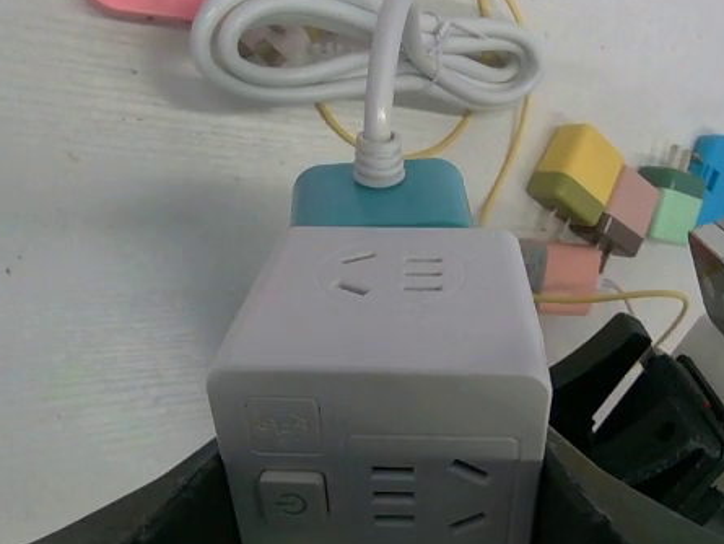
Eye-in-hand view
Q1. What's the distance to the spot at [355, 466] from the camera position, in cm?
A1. Around 11 cm

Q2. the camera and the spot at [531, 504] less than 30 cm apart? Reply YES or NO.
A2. YES

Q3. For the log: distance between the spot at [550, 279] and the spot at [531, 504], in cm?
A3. Around 25 cm

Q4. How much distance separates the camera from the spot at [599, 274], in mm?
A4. Around 366 mm

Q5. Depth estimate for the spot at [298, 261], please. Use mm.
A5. Around 138 mm

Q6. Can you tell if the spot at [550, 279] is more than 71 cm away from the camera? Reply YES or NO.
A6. NO

